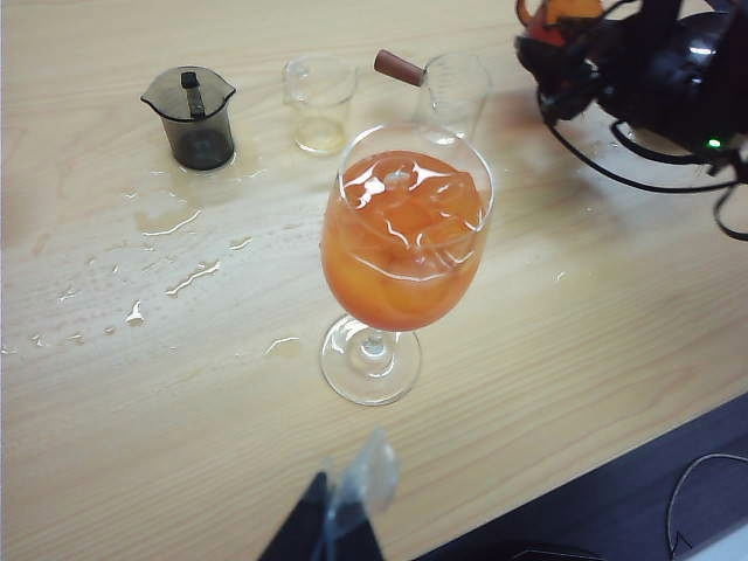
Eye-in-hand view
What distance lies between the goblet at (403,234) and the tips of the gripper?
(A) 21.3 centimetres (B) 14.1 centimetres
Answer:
(B)
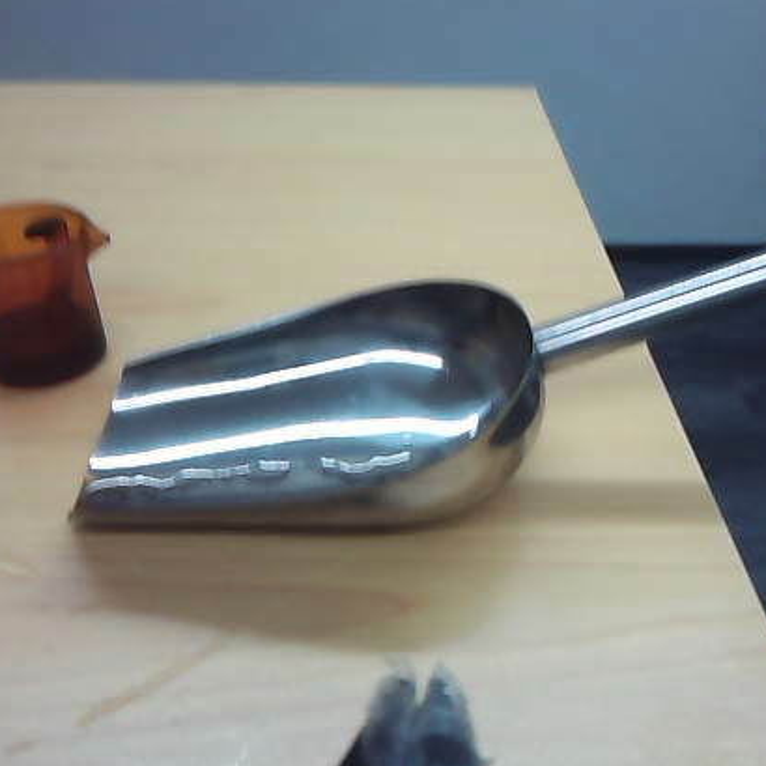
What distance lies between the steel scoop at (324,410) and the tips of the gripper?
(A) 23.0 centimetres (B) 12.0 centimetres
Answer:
(A)
